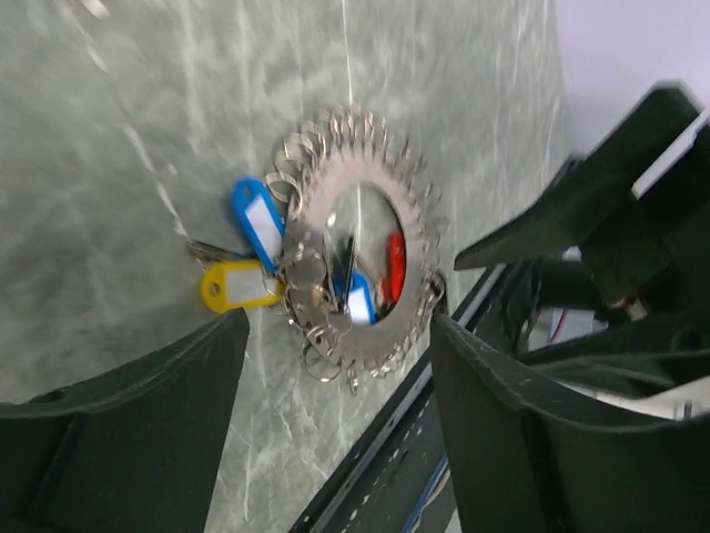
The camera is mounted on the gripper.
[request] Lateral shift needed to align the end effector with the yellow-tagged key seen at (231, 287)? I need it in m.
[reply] Taken left-right from the claw, the yellow-tagged key seen at (231, 287) is located 0.050 m left.
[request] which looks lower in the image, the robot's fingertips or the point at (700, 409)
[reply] The point at (700, 409) is lower in the image.
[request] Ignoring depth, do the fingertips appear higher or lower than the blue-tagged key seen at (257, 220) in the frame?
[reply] The fingertips are lower in the frame.
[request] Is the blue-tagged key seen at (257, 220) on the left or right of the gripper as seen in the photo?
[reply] The blue-tagged key seen at (257, 220) is positioned to the gripper's left.
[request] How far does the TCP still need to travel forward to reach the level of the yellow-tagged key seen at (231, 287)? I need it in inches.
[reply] In the pointing direction, the distance still to close between the jaws and the yellow-tagged key seen at (231, 287) is 1.5 in.
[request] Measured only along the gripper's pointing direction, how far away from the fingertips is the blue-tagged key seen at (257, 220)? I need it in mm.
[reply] For the fingertips to be even with the blue-tagged key seen at (257, 220), the arm must advance 61 mm.
